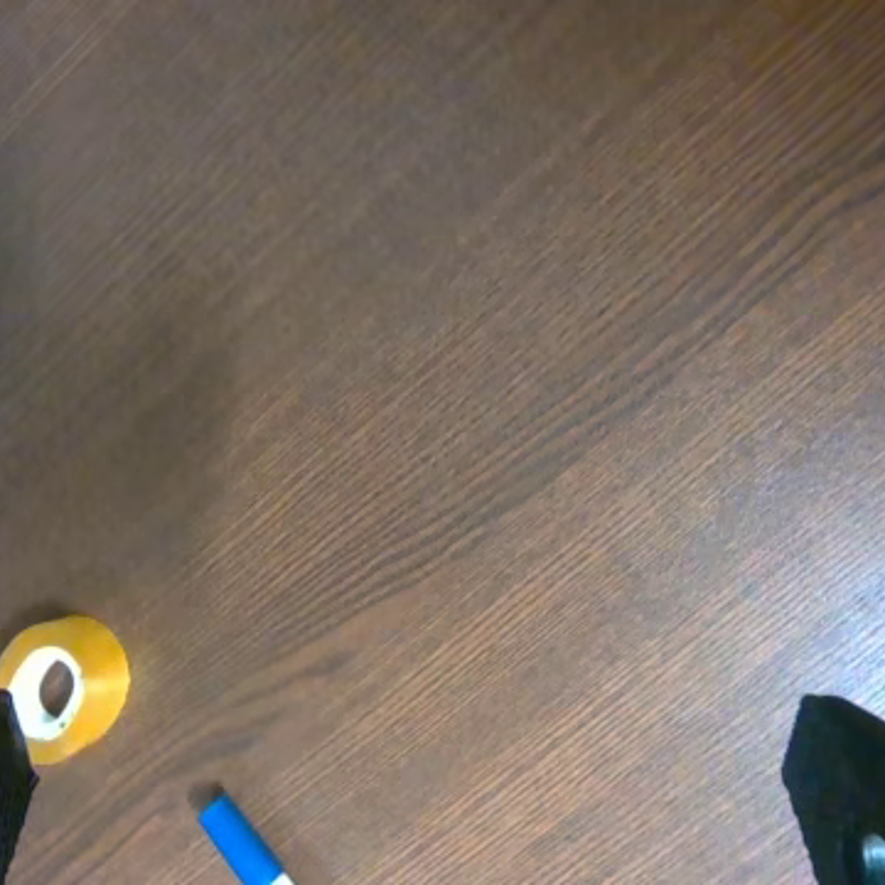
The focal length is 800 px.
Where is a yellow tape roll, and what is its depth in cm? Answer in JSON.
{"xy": [72, 640], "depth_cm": 32.1}
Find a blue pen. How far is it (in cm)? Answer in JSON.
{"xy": [237, 849], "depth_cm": 30.9}
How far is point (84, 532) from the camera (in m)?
0.340
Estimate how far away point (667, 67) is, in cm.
30.7
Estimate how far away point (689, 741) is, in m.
0.291
